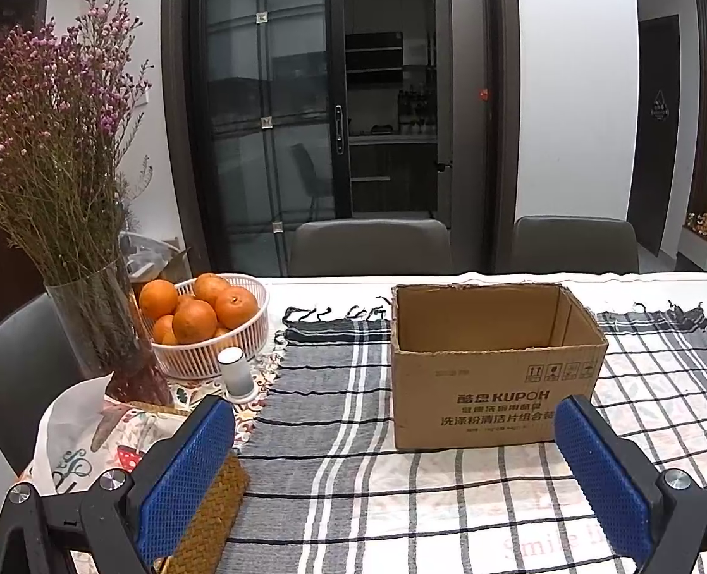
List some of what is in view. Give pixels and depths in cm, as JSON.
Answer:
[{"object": "vase", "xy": [102, 339], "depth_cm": 40.9}, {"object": "small white bottle", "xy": [234, 373], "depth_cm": 51.2}, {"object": "plaid cloth", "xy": [399, 522], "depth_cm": 34.6}, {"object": "box", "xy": [497, 364], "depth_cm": 35.6}]

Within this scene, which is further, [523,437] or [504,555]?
[523,437]

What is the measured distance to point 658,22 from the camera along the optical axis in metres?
1.888

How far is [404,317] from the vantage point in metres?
0.507

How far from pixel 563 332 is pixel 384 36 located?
343.7 cm

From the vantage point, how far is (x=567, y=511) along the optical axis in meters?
0.318

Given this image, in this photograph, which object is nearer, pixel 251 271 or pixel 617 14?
pixel 617 14

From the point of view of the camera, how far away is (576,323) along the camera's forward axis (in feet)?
1.391

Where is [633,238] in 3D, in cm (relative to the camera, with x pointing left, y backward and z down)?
(-72.9, -82.0, -12.9)

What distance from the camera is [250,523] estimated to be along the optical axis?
0.352 meters

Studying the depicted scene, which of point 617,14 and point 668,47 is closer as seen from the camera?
point 617,14

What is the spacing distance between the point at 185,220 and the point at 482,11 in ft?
5.612

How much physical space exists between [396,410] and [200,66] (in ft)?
5.804

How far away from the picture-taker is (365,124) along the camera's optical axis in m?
3.529

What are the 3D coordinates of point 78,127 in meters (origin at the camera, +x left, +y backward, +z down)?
(0.306, -0.321, -0.171)

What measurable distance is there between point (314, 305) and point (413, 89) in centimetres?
325.8

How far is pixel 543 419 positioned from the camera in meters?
0.387

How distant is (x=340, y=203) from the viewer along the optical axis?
1737 millimetres
